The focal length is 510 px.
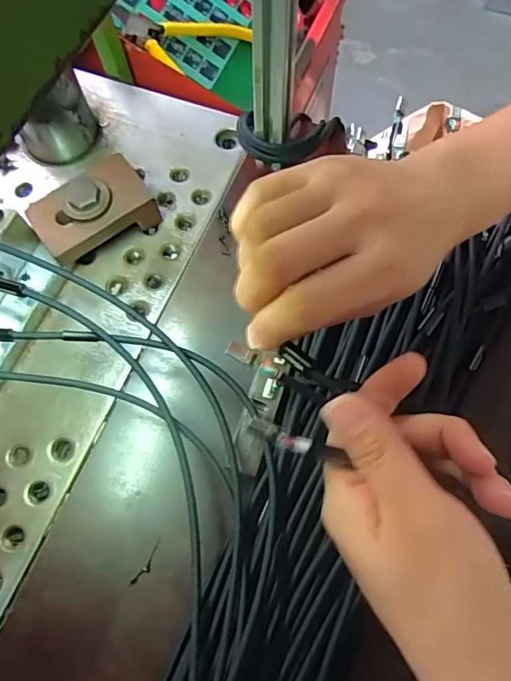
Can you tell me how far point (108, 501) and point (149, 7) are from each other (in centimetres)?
42.1

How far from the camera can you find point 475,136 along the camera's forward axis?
0.829 ft

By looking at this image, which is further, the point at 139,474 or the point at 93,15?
the point at 139,474

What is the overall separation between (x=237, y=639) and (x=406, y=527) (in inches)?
4.51

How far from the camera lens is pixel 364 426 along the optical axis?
0.194 meters

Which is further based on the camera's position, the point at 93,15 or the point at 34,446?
the point at 34,446

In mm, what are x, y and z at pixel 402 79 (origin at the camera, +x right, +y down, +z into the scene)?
(472, -840, 1629)

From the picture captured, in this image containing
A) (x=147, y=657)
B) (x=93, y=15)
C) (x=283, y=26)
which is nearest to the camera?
(x=93, y=15)

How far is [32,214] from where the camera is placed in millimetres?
334

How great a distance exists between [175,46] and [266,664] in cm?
47.3

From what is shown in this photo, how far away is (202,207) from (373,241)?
19.1cm

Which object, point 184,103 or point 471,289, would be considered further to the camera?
point 184,103

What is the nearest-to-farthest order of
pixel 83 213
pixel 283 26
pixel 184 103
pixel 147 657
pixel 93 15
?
1. pixel 93 15
2. pixel 147 657
3. pixel 283 26
4. pixel 83 213
5. pixel 184 103

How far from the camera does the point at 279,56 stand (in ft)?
1.001

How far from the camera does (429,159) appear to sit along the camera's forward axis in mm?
251

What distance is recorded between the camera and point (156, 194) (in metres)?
0.372

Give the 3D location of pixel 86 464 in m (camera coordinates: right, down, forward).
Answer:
(-0.098, 0.072, 0.303)

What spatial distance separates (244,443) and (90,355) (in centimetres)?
11.5

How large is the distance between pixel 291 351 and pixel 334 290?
0.038 m

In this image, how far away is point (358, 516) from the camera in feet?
0.629

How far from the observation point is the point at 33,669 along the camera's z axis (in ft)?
0.879

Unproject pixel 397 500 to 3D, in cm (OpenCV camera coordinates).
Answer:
(5.1, 5.7, 18.4)

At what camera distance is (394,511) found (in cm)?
18.4
